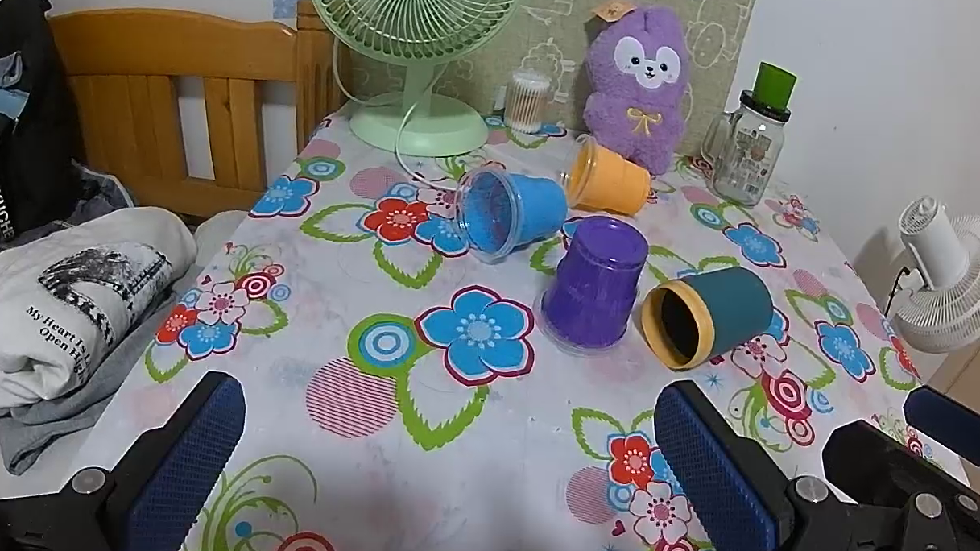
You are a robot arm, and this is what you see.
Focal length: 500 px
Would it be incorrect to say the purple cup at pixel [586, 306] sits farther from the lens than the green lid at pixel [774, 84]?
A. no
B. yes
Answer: B
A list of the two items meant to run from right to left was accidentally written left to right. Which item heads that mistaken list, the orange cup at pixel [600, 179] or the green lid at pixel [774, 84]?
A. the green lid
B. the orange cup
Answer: B
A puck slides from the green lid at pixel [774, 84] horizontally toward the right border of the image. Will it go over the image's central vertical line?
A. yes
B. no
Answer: B
